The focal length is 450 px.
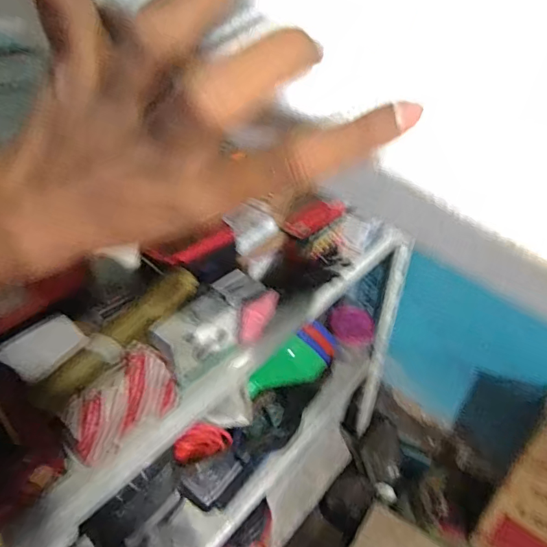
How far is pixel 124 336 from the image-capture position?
64.1 cm

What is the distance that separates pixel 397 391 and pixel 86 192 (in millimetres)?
1464

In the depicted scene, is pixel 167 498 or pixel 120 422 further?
pixel 167 498

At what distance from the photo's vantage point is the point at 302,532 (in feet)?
4.857

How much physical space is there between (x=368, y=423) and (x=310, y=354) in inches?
22.38

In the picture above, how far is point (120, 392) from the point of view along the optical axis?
2.014 feet

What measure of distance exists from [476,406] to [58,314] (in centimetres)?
116.2

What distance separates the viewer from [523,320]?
1.191 meters

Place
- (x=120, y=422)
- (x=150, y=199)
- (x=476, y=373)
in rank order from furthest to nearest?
(x=476, y=373) → (x=120, y=422) → (x=150, y=199)

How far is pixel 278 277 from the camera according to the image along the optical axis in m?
0.868

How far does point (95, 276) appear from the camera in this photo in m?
0.693

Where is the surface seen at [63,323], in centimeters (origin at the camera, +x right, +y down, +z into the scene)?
(-28.8, 6.8, 65.5)

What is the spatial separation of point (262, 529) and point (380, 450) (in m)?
0.465

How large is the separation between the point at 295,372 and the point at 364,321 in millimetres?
295

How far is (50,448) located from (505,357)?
1.141 metres

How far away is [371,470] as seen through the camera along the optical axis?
1556 millimetres

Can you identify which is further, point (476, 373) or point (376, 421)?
point (376, 421)

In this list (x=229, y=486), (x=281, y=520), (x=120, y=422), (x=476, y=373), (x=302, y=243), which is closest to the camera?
(x=120, y=422)

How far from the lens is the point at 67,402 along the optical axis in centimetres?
58.3

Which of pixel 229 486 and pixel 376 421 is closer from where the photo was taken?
pixel 229 486

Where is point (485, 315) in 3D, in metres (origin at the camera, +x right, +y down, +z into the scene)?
(0.617, 0.121, 1.276)

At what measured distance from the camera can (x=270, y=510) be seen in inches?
54.04

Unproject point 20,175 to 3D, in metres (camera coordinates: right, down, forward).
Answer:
(-0.103, -0.041, 0.190)
